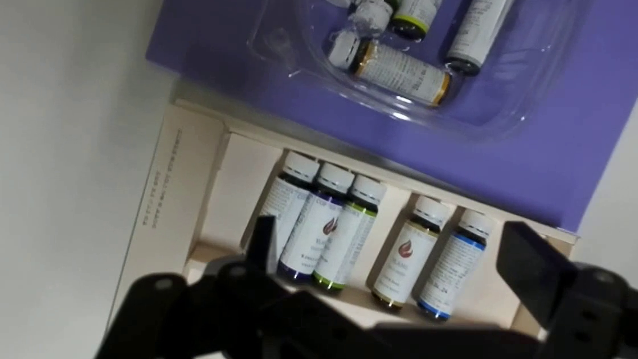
how far away is the bottles seen at (406, 258) from the camera in this shot
Measure in cm.

28.1

How much is the distance from the spot at pixel (400, 272) to the bottles seen at (406, 258)? Measure in cm.

1.0

What is the distance between the camera and the spot at pixel (43, 115)? Measure in cm.

26.8

Camera distance of the spot at pixel (91, 8)? Measure in cm.

26.4

